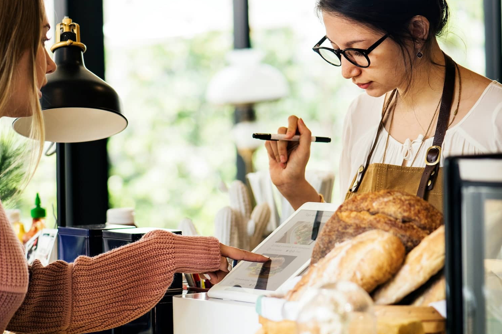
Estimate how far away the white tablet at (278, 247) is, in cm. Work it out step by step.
Opposite edges: (233, 300), (338, 206)
Actual size ≈ 24.9 cm
Size in the image = √((338 − 233)² + (300 − 206)²) = 141 px
Focal length ≈ 1520 px
Depth = focal length × actual size / size in the image = 1520 × 24.9 / 141 = 268.4 cm
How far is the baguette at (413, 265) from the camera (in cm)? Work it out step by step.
Opposite edges: (376, 304), (445, 239)
Actual size ≈ 13.6 cm
Size in the image = √((445 − 376)² + (304 − 239)²) = 95 px
Depth = focal length × actual size / size in the image = 1520 × 13.6 / 95 = 217.6 cm
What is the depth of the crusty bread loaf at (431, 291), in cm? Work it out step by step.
Opposite edges: (413, 305), (443, 275)
Actual size ≈ 6.2 cm
Size in the image = √((443 − 413)² + (305 − 275)²) = 42 px
Depth = focal length × actual size / size in the image = 1520 × 6.2 / 42 = 224.4 cm
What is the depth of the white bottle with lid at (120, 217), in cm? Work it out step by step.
Opposite edges: (106, 216), (134, 216)
Actual size ≈ 6.0 cm
Size in the image = 134 − 106 = 28 px
Depth = focal length × actual size / size in the image = 1520 × 6.0 / 28 = 325.7 cm
